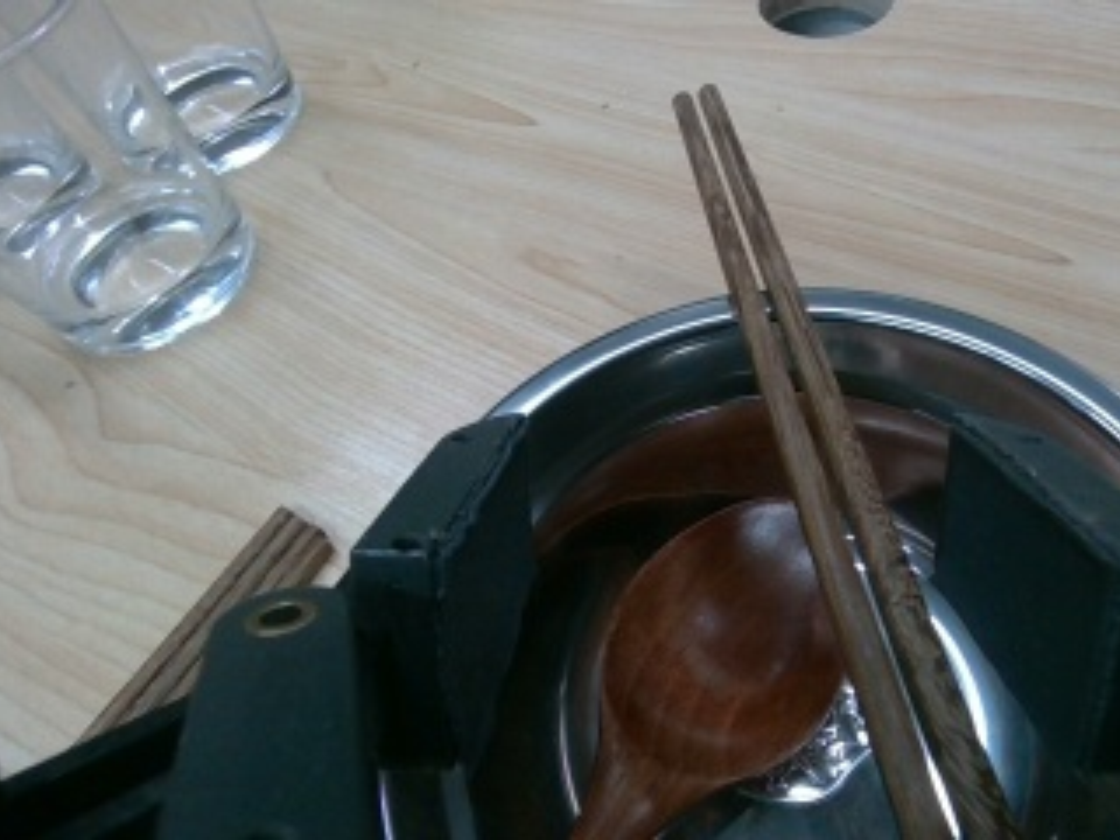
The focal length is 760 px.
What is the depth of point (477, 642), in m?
0.077
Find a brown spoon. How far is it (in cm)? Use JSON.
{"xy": [719, 677], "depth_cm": 13.0}
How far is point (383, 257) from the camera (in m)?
0.236
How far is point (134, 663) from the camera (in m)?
0.173
